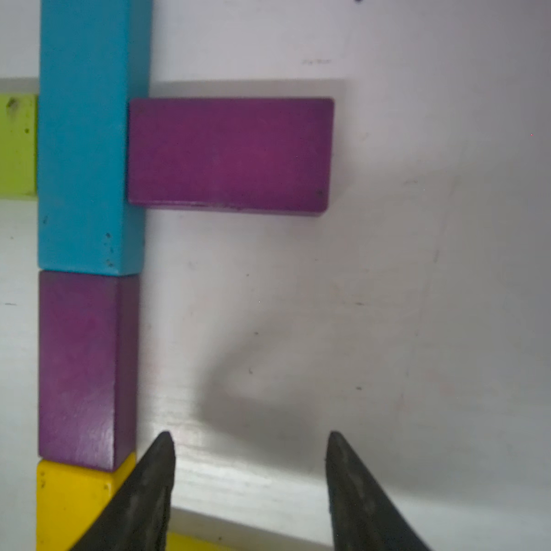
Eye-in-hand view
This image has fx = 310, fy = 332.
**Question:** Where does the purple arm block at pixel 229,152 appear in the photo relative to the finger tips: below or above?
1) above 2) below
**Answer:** 1

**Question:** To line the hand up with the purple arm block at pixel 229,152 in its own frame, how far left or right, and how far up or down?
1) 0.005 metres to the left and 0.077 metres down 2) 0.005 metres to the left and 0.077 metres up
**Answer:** 2

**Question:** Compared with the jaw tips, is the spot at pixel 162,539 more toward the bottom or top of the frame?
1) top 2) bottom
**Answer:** 2

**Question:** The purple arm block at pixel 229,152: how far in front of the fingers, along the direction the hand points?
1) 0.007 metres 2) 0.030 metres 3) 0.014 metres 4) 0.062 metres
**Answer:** 2

